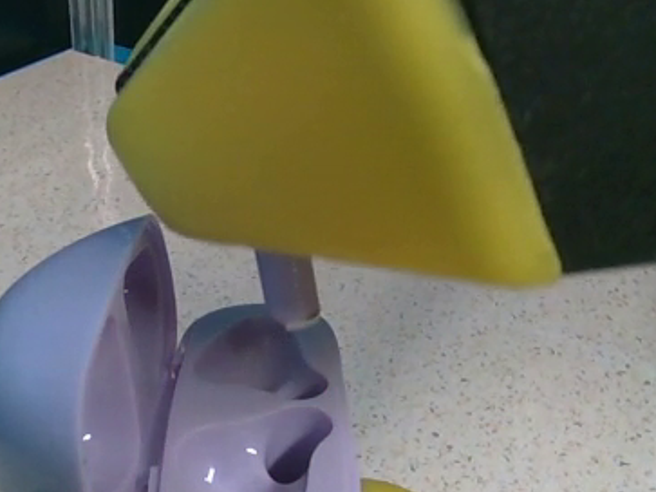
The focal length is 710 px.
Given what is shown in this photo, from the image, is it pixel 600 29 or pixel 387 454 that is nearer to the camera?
pixel 600 29

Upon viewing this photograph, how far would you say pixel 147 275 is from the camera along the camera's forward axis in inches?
3.40

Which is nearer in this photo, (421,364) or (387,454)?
(387,454)

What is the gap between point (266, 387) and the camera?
0.263ft

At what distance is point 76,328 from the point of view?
0.199 feet

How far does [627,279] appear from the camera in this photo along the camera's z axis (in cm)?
54.2

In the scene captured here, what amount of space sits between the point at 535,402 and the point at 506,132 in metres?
0.400

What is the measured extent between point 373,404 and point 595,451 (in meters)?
0.122

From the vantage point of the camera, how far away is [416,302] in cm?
48.5

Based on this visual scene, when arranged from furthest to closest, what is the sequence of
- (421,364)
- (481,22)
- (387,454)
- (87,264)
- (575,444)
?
(421,364), (575,444), (387,454), (87,264), (481,22)

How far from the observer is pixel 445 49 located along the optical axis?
0.046 m

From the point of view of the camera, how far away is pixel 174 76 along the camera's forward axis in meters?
0.058

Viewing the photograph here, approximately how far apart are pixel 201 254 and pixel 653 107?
0.464m

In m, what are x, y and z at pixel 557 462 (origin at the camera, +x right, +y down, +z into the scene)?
(0.121, 0.115, 0.384)

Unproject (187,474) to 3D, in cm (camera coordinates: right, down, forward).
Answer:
(-1.4, 2.2, 6.6)

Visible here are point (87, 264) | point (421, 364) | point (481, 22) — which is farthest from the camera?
point (421, 364)

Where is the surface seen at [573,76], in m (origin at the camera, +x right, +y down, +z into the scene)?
(0.015, -0.011, 0.047)

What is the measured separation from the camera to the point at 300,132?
5.5 centimetres

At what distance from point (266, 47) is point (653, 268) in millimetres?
569

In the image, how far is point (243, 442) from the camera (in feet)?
0.237

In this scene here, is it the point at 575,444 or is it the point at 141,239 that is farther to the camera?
the point at 575,444

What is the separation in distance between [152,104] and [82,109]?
2.193 ft

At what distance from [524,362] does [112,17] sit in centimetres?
64.7
